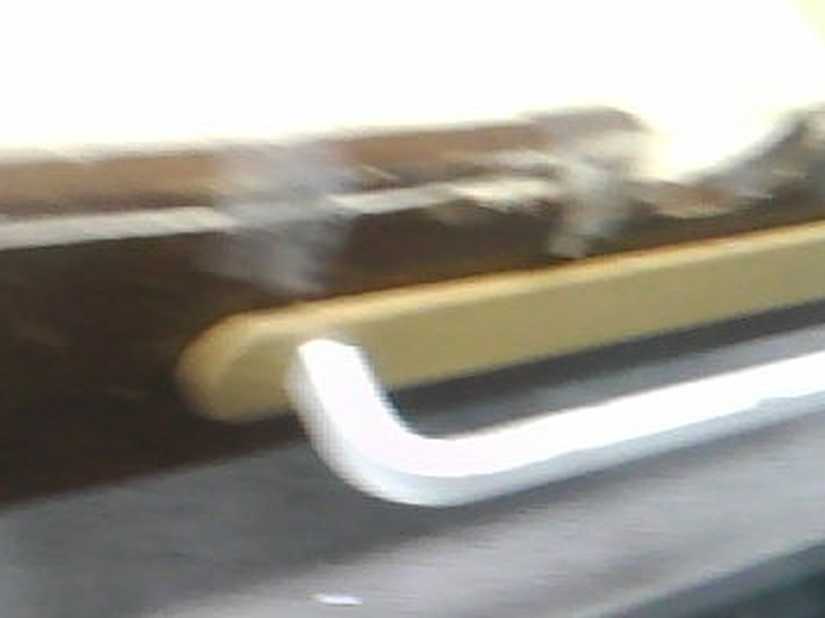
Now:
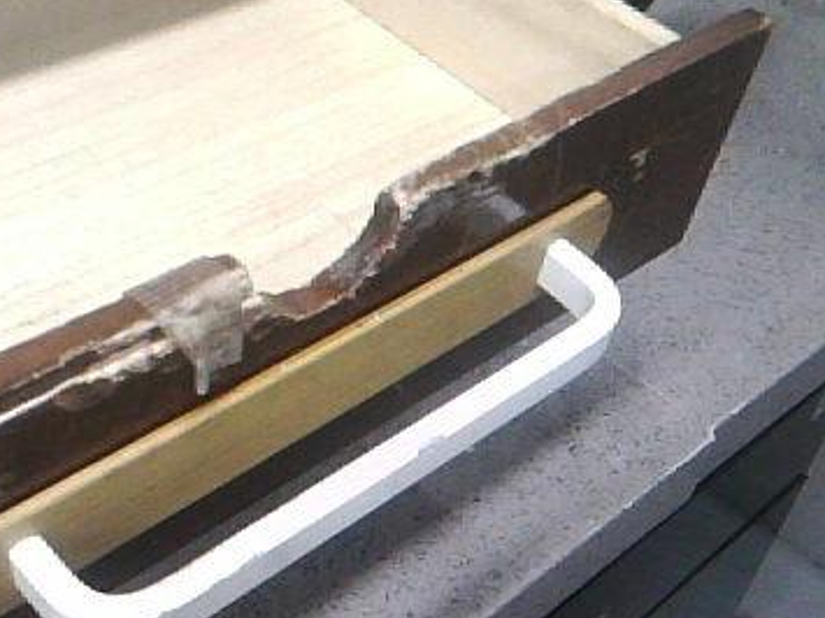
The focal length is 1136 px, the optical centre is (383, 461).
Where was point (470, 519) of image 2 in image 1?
[658, 492]
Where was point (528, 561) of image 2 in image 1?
[709, 555]
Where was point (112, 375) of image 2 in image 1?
[498, 202]
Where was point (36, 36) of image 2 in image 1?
out of view
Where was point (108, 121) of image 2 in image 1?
out of view
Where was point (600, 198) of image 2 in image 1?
out of view
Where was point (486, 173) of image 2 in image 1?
out of view
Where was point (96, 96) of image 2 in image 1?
out of view
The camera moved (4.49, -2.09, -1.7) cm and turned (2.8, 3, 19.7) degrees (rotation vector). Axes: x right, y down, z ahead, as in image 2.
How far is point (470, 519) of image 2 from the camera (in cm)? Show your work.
Match in image 1: (658, 492)
Lens distortion: small
With the camera's turn undone = (658, 492) rotated by (-2.8, -3, -19.7) degrees = (601, 462)
Disparity in x = 601 - 470 = 131 px
Pixels from centre = 601 - 383 = 218 px
Depth = (focal length × move right - pixels from centre × move ahead) / disparity = (1136 × 4.49 - 218 × (-1.7)) / 131 = (5100.64 - (-370.6)) / 131 = 5471.24 / 131 = 41.8 cm
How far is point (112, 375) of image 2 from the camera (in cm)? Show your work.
Match in image 1: (498, 202)
Lens distortion: small
With the camera's turn undone = (498, 202) rotated by (-2.8, -3, -19.7) degrees = (355, 246)
Disparity in x = 355 - 112 = 243 px
Pixels from centre = 355 - 383 = -28 px
Depth = (focal length × move right - pixels from centre × move ahead) / disparity = (1136 × 4.49 - (-28) × (-1.7)) / 243 = (5100.64 - 47.6) / 243 = 5053.04 / 243 = 20.8 cm
